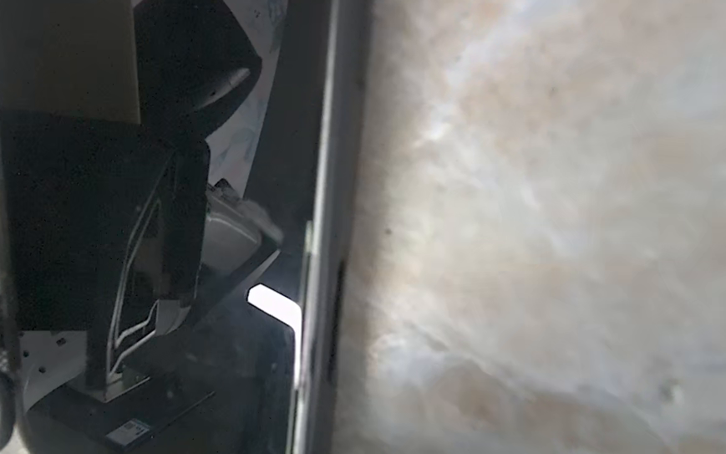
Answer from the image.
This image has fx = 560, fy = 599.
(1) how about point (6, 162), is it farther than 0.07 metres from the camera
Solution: Yes.
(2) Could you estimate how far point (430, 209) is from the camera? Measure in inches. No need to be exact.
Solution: About 3 inches.
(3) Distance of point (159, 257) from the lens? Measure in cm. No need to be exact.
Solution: About 9 centimetres.
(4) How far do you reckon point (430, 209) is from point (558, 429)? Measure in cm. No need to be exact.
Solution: About 3 centimetres.
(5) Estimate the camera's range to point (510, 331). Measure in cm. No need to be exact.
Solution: About 8 centimetres.
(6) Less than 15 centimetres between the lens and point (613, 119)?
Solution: Yes.
